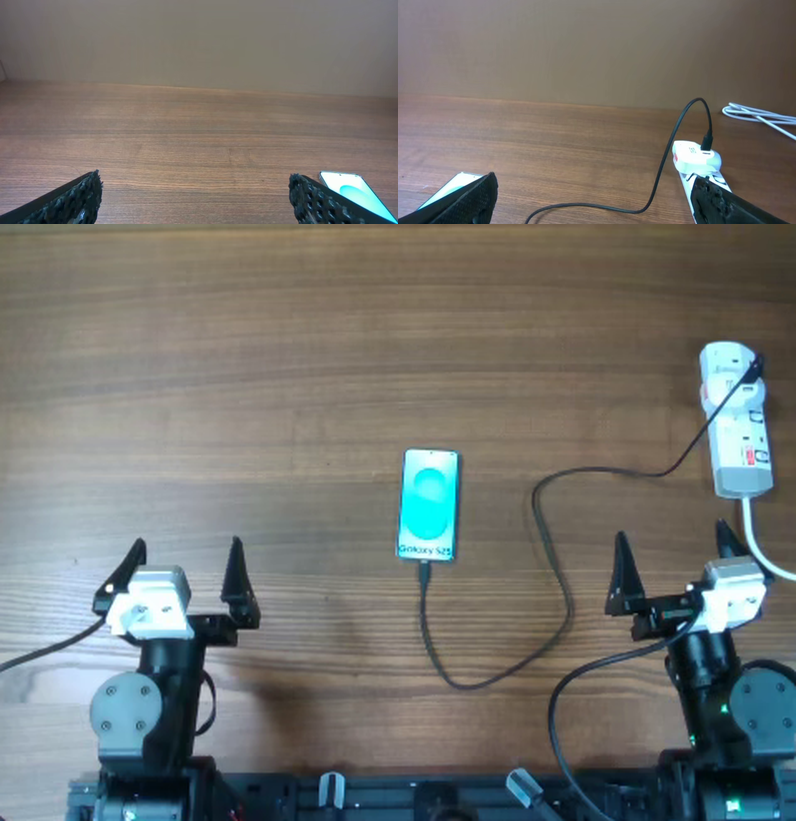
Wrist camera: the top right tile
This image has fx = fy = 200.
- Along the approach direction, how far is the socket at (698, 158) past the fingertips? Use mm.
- Approx. 193 mm.
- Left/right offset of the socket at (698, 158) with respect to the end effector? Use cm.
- Right by 16.6 cm.
